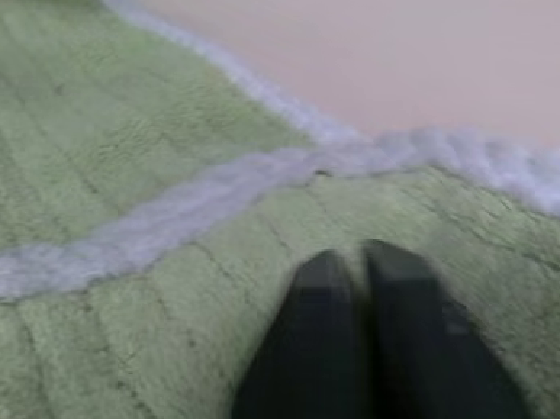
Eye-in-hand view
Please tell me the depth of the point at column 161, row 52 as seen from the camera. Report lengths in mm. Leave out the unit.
187
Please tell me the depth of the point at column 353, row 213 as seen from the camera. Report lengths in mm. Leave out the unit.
108
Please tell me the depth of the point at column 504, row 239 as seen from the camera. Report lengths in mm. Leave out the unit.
94
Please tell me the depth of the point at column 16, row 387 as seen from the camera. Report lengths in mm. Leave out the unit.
80
